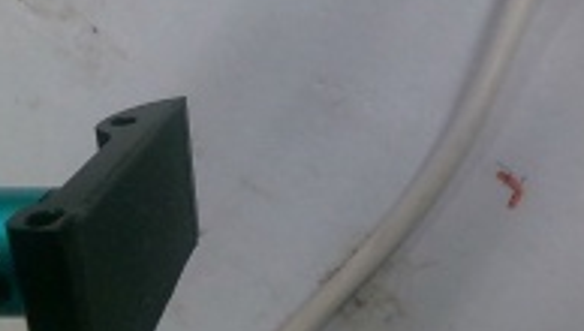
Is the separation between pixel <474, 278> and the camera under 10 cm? No.
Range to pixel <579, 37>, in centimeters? 18.4
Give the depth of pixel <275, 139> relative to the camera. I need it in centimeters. 20.3
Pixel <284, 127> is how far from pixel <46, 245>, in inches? 5.2
